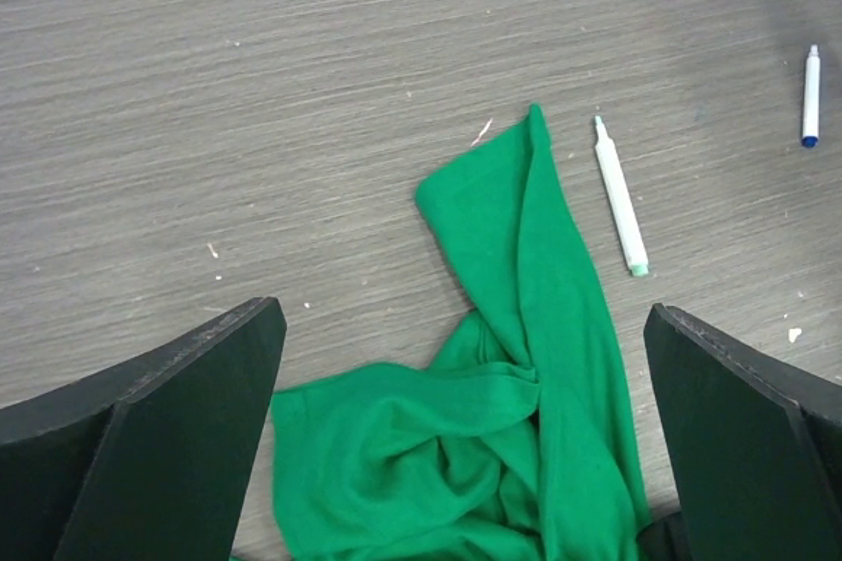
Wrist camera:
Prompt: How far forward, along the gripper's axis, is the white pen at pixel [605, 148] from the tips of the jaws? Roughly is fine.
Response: 23 centimetres

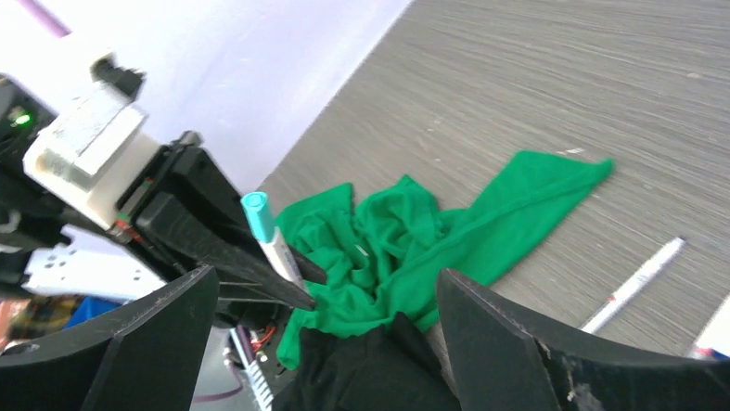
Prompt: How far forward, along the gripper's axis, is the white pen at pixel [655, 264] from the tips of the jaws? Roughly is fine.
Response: 11 centimetres

